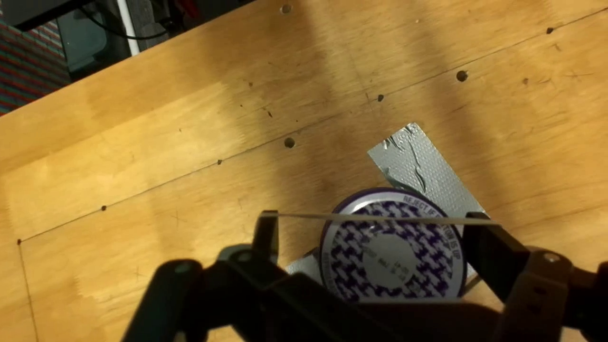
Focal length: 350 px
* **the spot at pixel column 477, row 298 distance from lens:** 26.8cm.
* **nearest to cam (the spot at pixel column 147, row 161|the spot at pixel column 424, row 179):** The spot at pixel column 424, row 179.
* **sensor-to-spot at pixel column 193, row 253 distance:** 32.0cm.
